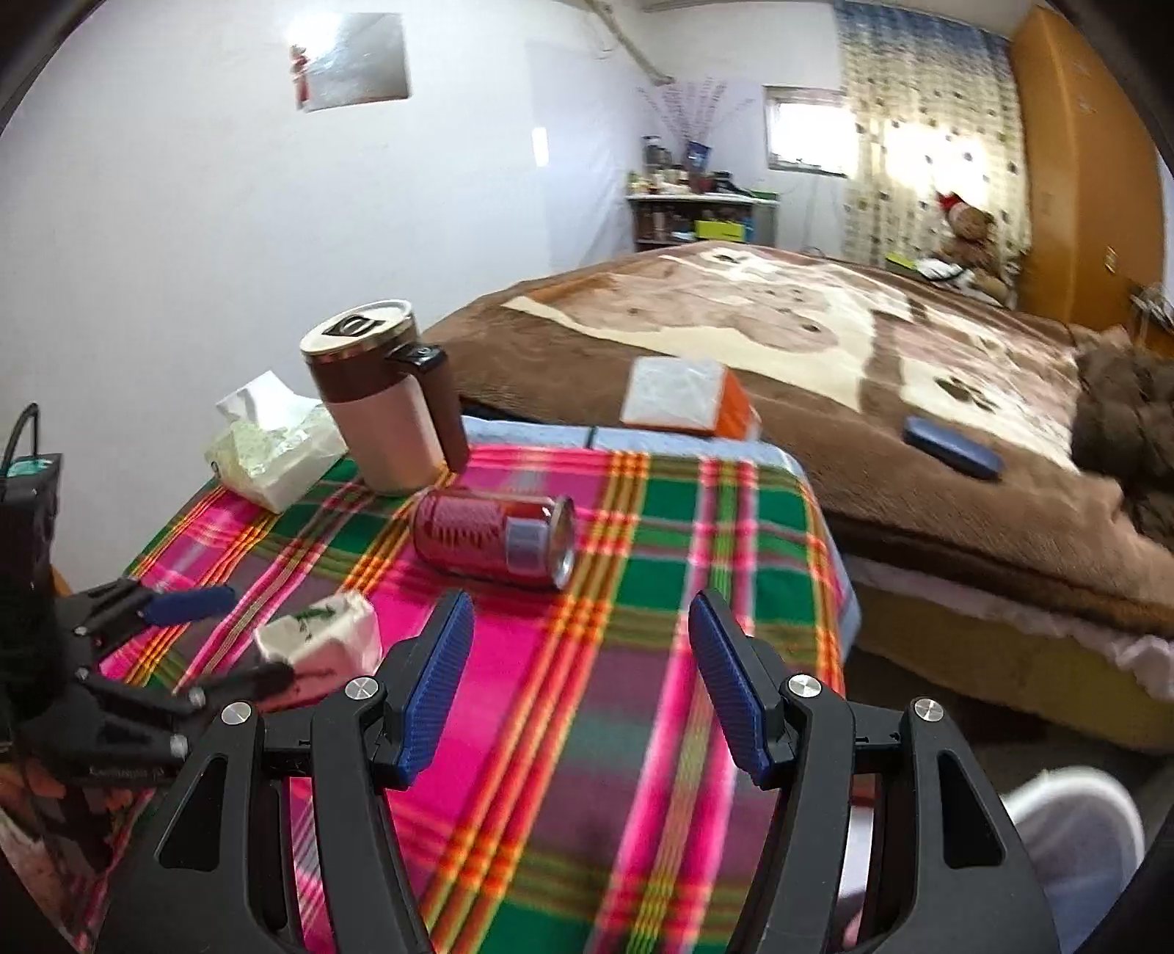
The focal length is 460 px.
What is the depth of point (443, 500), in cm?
25.1
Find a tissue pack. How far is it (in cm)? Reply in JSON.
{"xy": [272, 455], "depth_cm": 31.9}
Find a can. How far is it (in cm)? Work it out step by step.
Location: (492, 535)
Edge pixels: (488, 581), (497, 492)
Apparent size = √((497 - 488)² + (581 - 492)²) = 89 px
Physical size ≈ 5.0 cm
Depth = focal length × physical size / apparent size = 460 × 5.0 / 89 = 25.8 cm
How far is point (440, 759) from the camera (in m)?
0.175
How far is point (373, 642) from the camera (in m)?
0.197
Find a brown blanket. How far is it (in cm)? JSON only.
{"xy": [807, 331], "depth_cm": 72.6}
